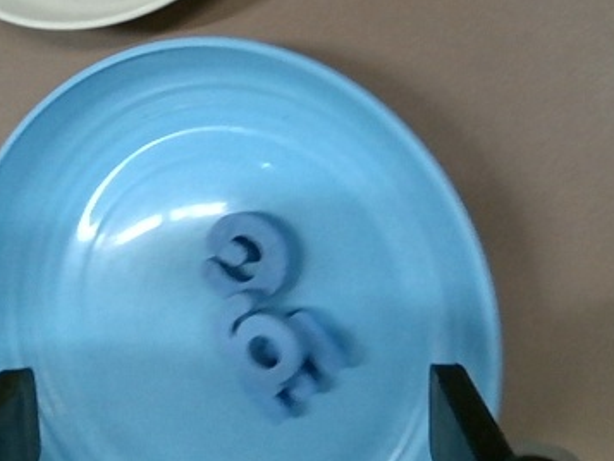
Input: For this frame, decide whether the end effector is aligned with the blue plate at pixel 181,135 to within 3.1 cm.
Output: no
Input: The blue plate at pixel 181,135 is how far from the camera, in centimeters?
Output: 24.6 cm
